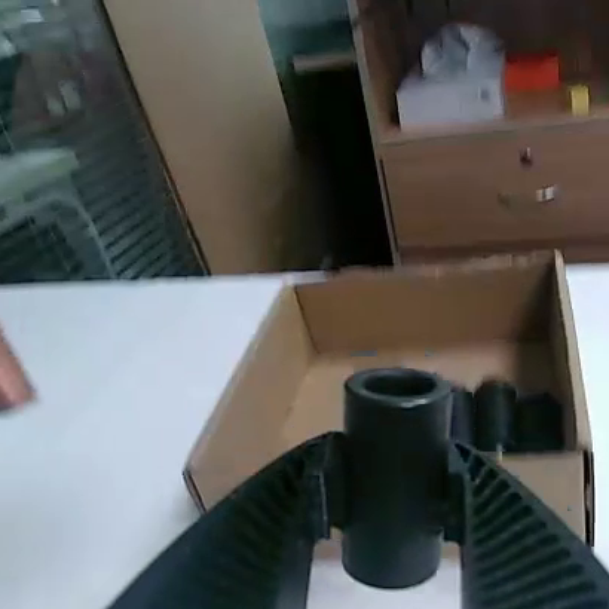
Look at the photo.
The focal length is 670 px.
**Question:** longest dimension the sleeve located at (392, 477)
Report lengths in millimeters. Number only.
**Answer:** 43

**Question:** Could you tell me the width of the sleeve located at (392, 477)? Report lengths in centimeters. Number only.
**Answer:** 1.9

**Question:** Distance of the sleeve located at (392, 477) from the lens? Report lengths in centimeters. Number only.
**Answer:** 12.3

